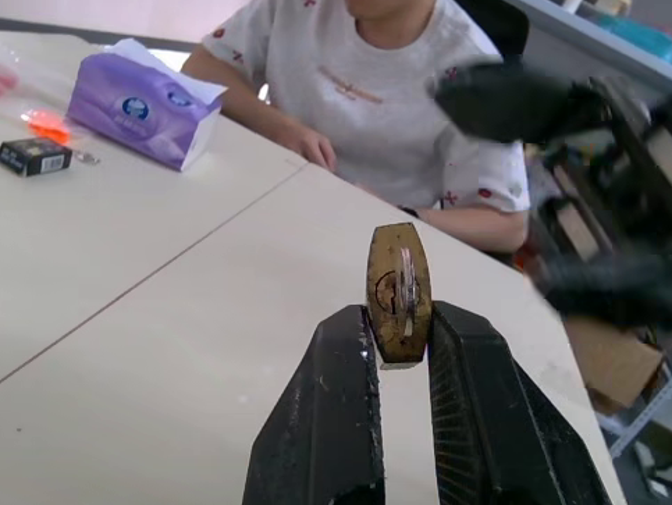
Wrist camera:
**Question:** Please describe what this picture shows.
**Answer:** A black gripper holds a small brass-coloured object above a white table, at which a person in a pale patterned shirt sits near a purple tissue pack, with a blurred dark mechanical device to the right.

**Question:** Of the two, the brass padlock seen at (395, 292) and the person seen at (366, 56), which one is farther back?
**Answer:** The person

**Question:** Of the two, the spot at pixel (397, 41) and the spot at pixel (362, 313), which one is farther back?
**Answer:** The spot at pixel (397, 41)

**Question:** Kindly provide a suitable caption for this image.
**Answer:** Gripper holding a small brass object over a table

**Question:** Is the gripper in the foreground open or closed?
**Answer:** The gripper is nearly closed, with its jaws gripping a small object.

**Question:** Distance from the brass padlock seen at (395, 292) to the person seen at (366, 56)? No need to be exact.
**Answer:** 35 inches

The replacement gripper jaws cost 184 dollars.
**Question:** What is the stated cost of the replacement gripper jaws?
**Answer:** 184 dollars

